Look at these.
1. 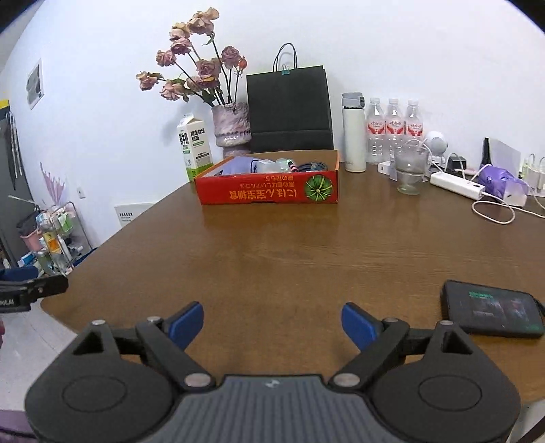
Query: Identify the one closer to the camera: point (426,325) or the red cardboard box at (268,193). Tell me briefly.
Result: Going with point (426,325).
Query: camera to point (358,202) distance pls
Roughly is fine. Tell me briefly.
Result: Somewhere near 20 inches.
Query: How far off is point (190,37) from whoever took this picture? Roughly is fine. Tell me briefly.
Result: Approximately 27 inches.
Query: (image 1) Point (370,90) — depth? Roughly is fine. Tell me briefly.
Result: I'd say 26 inches.
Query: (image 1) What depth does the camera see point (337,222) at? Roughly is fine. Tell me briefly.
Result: 17 inches or so.
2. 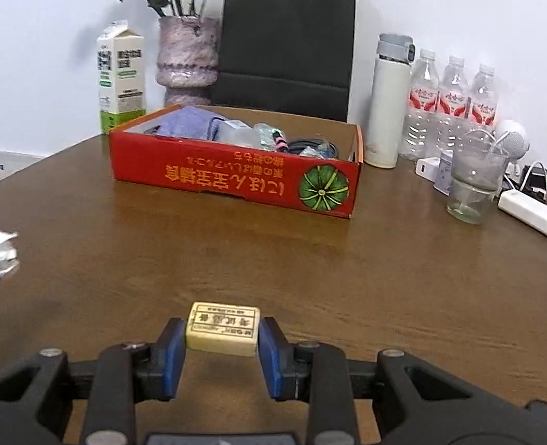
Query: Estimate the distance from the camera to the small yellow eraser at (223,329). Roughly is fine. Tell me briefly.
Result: That's 6 inches.
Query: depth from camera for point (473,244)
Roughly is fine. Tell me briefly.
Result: 17 inches from the camera.
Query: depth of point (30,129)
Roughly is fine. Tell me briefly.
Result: 40 inches.
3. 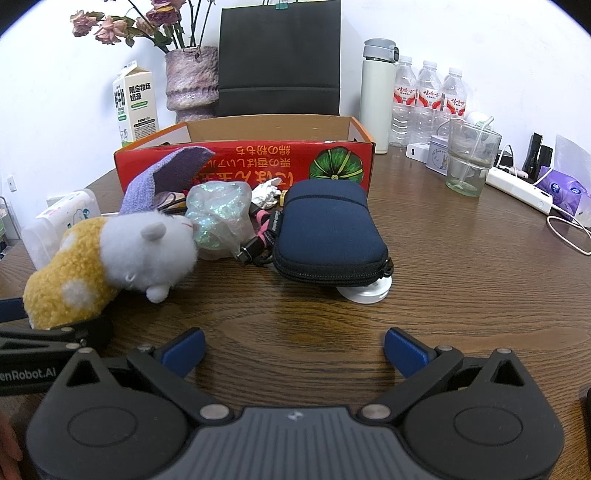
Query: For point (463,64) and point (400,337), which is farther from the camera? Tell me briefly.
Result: Probably point (463,64).
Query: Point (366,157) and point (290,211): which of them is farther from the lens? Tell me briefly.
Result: Point (366,157) is more distant.
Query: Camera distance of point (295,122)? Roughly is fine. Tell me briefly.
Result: Roughly 18 inches from the viewpoint.
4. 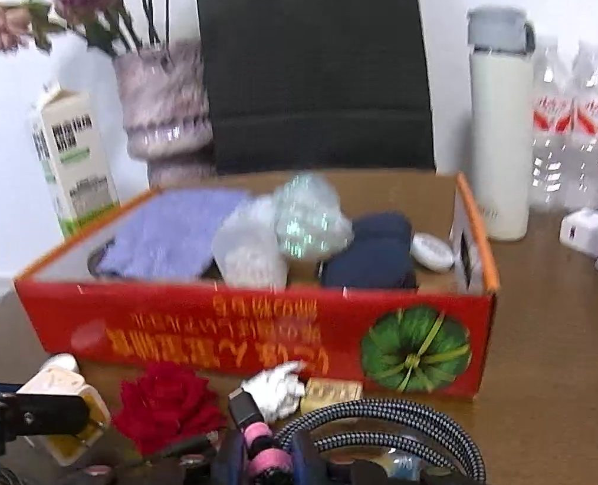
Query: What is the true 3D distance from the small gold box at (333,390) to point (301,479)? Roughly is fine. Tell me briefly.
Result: It's about 6 inches.
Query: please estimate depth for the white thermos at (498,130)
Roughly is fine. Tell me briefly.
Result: I'd estimate 15 inches.
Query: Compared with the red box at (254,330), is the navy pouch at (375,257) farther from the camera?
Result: Yes.
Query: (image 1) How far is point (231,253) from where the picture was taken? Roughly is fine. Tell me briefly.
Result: Point (231,253) sits about 16 inches away.
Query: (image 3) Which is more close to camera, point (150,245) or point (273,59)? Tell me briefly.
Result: Closer: point (150,245)
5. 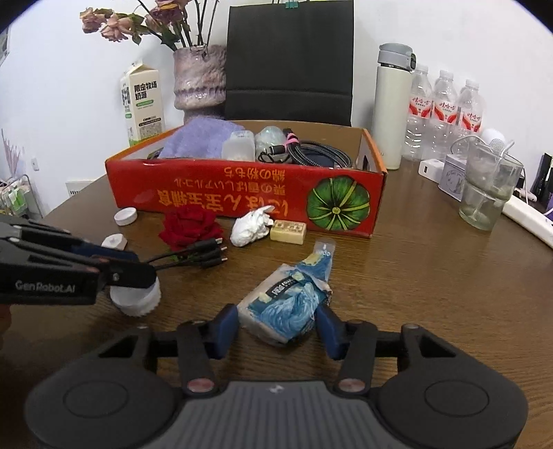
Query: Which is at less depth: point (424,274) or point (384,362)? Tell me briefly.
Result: Point (384,362) is in front.
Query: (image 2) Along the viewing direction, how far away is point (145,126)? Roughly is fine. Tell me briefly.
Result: It's roughly 22 inches from the lens.
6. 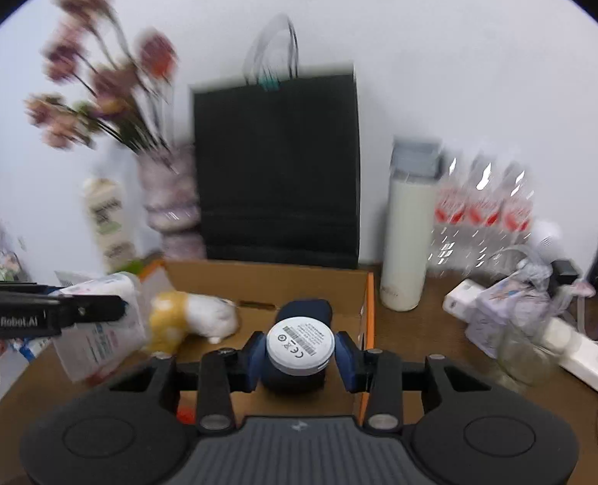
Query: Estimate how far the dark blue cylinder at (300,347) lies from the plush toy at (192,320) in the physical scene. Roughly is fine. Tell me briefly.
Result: It comes to 10 inches.
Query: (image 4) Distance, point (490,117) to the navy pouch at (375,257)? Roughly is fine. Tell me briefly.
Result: Approximately 8 inches.
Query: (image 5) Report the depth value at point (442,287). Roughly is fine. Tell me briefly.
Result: Roughly 8 inches.
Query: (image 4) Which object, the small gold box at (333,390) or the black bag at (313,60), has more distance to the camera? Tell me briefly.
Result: I think the black bag.
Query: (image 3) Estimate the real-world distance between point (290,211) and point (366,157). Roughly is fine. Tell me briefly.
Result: The distance is about 5 inches.
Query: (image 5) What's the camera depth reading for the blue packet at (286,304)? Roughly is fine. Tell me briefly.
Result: 6 inches, roughly.
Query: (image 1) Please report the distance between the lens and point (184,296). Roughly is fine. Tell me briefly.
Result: It's roughly 13 inches from the lens.
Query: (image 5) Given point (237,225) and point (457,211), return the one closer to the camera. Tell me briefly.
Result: Point (237,225) is the nearer one.
